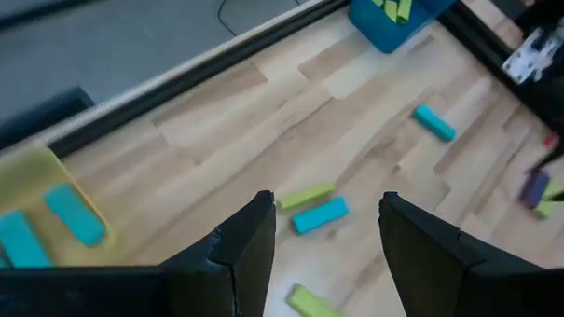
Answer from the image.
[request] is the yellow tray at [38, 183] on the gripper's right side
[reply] No
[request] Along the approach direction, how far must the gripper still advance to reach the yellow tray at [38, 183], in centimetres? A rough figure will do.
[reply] 20 centimetres
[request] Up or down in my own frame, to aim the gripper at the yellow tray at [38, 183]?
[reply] Down
